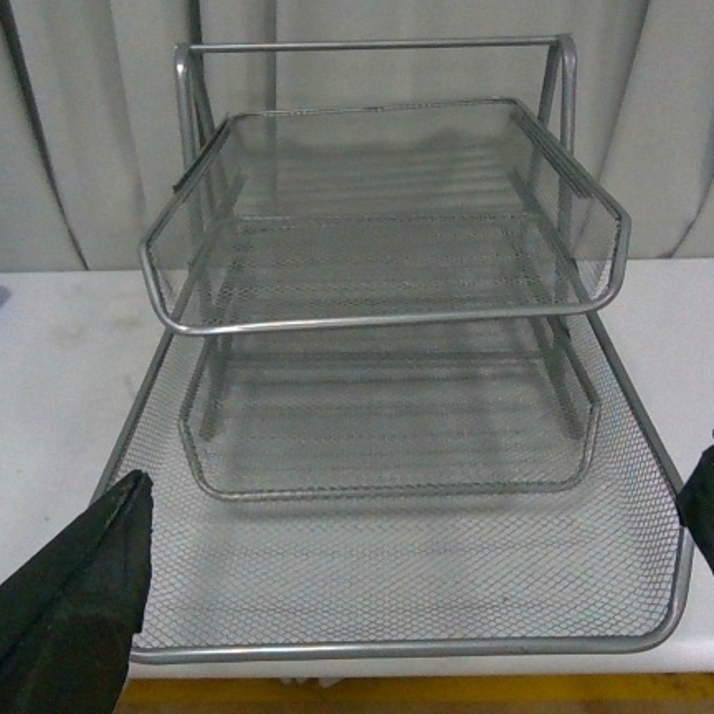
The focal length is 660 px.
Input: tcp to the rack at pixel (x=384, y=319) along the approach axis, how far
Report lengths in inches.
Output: 8.6
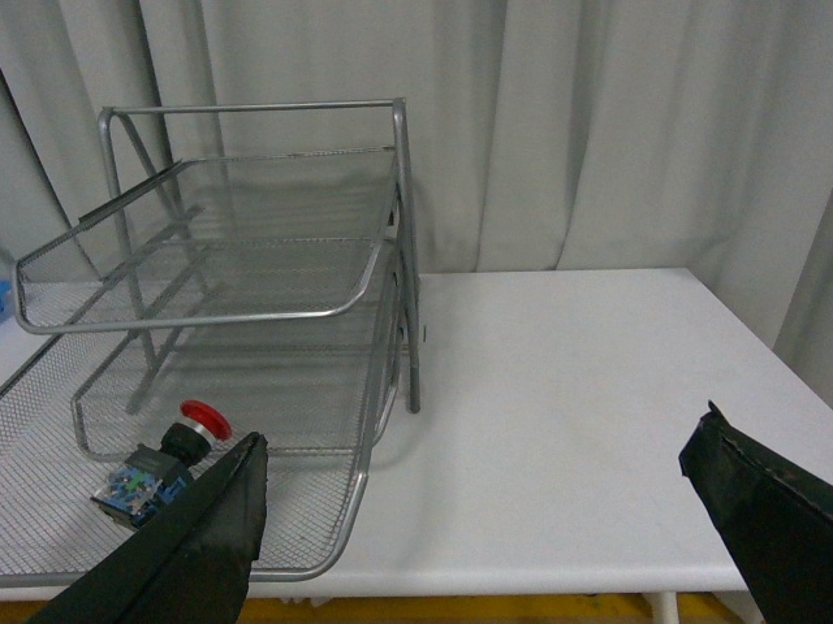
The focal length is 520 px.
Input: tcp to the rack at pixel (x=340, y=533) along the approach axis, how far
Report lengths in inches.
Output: 3.7
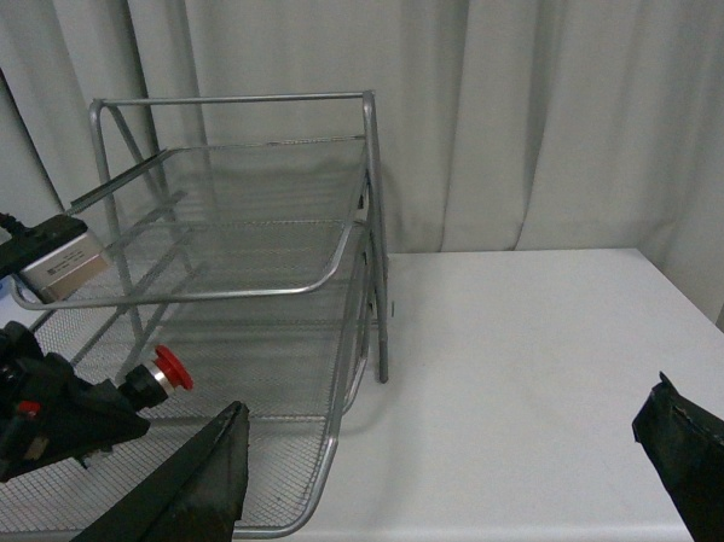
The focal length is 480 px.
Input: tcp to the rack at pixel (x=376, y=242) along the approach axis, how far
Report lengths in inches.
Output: 14.0
